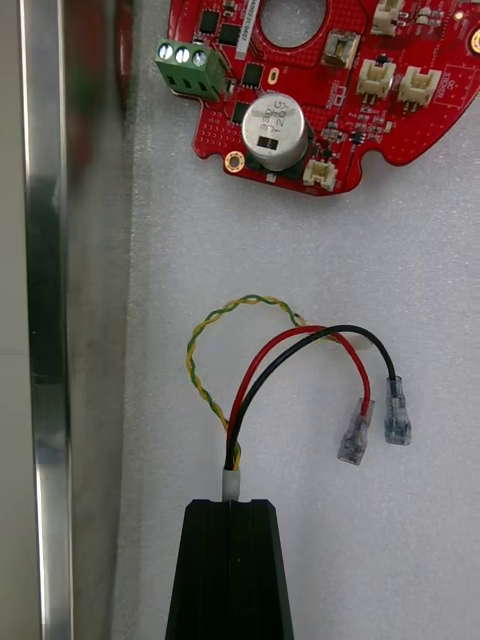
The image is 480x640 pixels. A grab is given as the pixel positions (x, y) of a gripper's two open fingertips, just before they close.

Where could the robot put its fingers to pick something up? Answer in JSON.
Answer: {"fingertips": [[264, 314], [307, 385]]}

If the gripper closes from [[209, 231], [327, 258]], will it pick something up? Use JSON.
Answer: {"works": false, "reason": "misses"}

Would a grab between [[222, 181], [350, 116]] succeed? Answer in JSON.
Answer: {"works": true}

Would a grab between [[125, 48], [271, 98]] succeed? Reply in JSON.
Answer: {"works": false, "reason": "blocked"}

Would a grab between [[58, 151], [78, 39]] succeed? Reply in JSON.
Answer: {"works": false, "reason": "misses"}

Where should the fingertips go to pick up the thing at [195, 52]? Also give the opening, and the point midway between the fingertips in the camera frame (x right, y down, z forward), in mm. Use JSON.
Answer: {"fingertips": [[181, 132], [210, 8]], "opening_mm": 34, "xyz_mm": [-10, -71, 113]}

